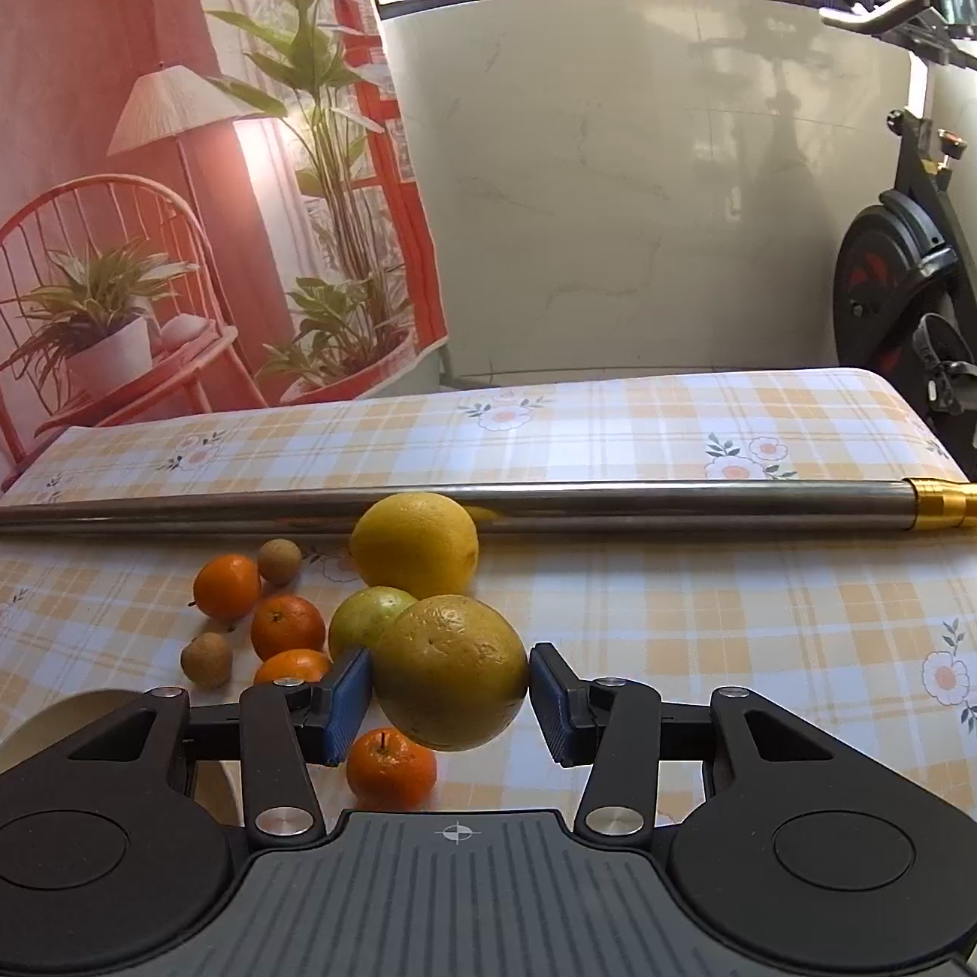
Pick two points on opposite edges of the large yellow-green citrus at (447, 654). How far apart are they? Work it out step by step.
Physical span ≈ 3.9 cm
Edge pixels: (441, 594), (458, 750)
Apparent span = √((458 - 441)² + (750 - 594)²) = 157 px
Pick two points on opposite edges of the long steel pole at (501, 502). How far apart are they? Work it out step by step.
Physical span ≈ 2.6 cm
Edge pixels: (501, 484), (502, 533)
Apparent span = √((502 - 501)² + (533 - 484)²) = 49 px
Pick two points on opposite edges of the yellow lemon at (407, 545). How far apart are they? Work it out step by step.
Physical span ≈ 6.6 cm
Edge pixels: (348, 545), (479, 545)
Apparent span = 479 - 348 = 131 px
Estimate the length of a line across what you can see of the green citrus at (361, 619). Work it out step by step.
Physical span ≈ 4.1 cm
Edge pixels: (330, 653), (393, 587)
Apparent span = √((393 - 330)² + (653 - 587)²) = 91 px
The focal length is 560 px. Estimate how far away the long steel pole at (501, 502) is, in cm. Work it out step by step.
Depth = focal length · physical span / apparent span = 560 · 2.6 / 49 = 29.7 cm
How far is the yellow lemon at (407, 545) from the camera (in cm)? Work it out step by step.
Depth = focal length · physical span / apparent span = 560 · 6.6 / 131 = 28.2 cm
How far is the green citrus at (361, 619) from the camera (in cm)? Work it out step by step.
Depth = focal length · physical span / apparent span = 560 · 4.1 / 91 = 25.2 cm
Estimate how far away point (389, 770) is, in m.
0.20
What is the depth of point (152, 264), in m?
0.71
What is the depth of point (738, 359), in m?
1.28
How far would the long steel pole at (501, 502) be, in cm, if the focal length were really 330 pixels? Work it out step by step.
Depth = focal length · physical span / apparent span = 330 · 2.6 / 49 = 17.5 cm
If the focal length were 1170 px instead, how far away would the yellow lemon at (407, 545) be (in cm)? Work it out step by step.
Depth = focal length · physical span / apparent span = 1170 · 6.6 / 131 = 58.9 cm
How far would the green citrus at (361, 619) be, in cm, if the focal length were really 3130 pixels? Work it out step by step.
Depth = focal length · physical span / apparent span = 3130 · 4.1 / 91 = 141.0 cm
